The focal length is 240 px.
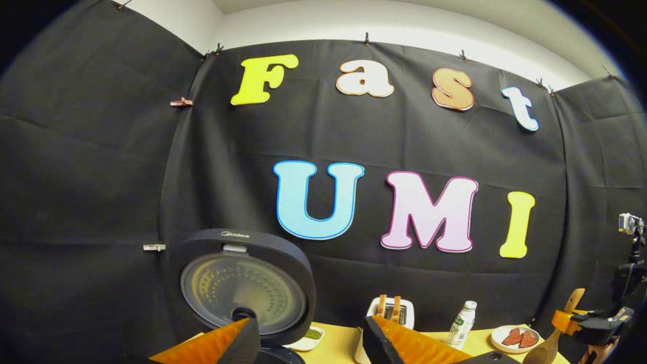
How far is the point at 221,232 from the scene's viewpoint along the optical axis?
298mm

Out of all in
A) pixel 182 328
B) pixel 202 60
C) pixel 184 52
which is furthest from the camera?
pixel 202 60

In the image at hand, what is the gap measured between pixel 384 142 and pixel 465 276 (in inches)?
25.88

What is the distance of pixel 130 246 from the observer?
66.0cm

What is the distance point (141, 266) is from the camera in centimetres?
69.5

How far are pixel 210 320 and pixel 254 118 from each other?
867mm

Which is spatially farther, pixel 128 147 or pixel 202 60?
pixel 202 60

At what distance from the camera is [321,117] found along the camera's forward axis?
0.908 meters

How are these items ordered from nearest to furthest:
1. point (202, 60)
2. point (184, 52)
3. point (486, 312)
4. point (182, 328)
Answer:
1. point (486, 312)
2. point (182, 328)
3. point (184, 52)
4. point (202, 60)

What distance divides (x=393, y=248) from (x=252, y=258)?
0.620 metres

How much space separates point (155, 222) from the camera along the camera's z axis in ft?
2.666

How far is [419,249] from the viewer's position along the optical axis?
767mm

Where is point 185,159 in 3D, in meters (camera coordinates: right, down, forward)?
(-0.621, -0.137, 0.943)

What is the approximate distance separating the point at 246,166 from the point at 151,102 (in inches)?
22.21

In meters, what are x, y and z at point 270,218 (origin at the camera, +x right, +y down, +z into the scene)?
(-0.202, 0.158, 0.875)

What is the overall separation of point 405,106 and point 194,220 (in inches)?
40.63

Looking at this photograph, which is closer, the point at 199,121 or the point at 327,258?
the point at 327,258

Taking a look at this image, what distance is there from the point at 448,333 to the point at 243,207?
0.981 metres

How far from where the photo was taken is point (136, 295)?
0.623m

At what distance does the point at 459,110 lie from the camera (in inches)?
32.69

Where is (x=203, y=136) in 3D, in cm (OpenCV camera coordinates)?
(-53.7, -25.2, 96.1)

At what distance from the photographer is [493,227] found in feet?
2.342

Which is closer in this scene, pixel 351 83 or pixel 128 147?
pixel 128 147
